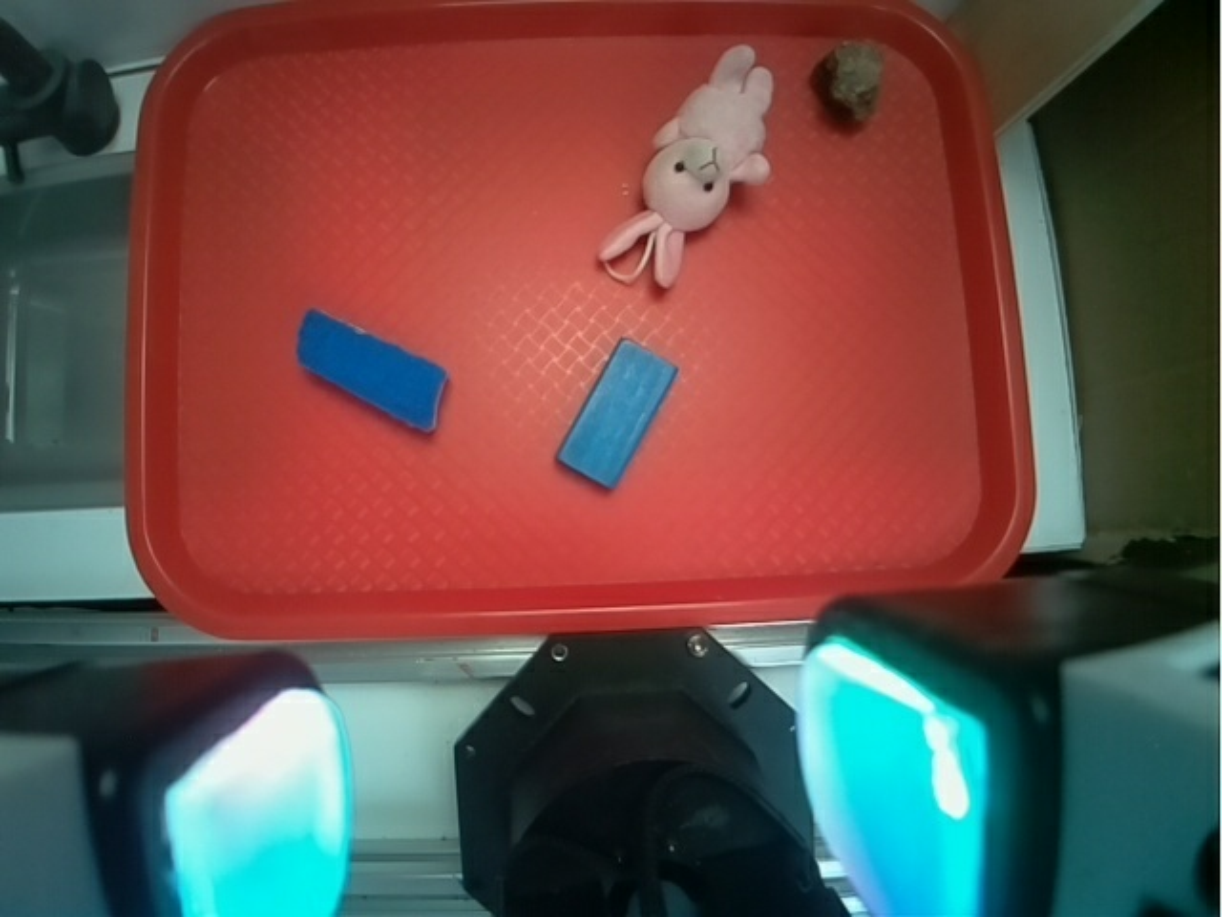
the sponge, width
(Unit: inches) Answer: 1.1 inches
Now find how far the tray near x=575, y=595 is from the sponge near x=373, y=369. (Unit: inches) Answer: 5.3 inches
